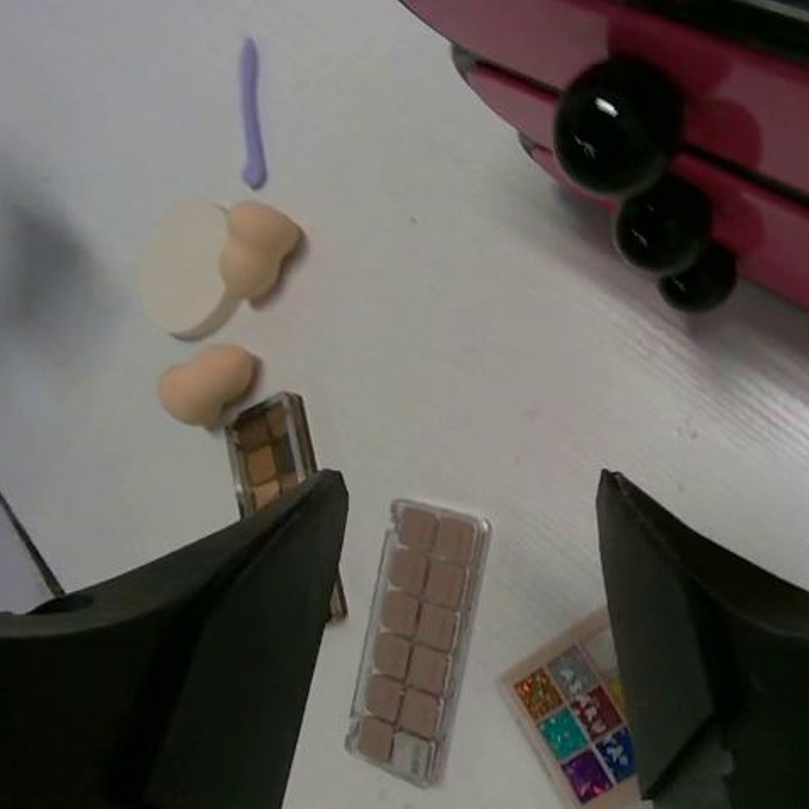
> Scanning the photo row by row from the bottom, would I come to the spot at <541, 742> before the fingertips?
Yes.
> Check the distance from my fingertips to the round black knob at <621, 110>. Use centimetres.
Distance from the fingertips to the round black knob at <621, 110>: 8.9 cm.
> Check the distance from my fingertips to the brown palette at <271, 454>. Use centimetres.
Distance from the fingertips to the brown palette at <271, 454>: 25.9 cm.
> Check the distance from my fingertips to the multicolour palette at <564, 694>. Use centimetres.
Distance from the fingertips to the multicolour palette at <564, 694>: 18.1 cm.
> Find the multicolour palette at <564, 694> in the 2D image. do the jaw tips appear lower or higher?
In the 2D image, the jaw tips appear higher than the multicolour palette at <564, 694>.
